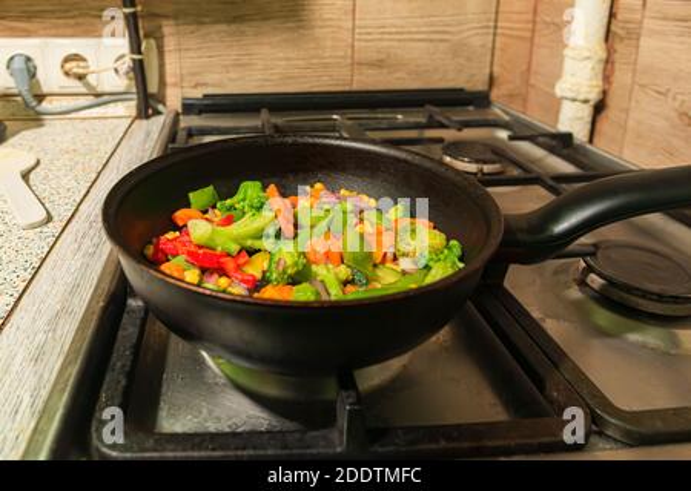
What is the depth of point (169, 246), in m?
0.611
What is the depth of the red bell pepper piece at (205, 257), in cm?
59.5
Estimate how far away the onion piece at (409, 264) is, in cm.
61.8
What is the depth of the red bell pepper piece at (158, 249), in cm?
61.2
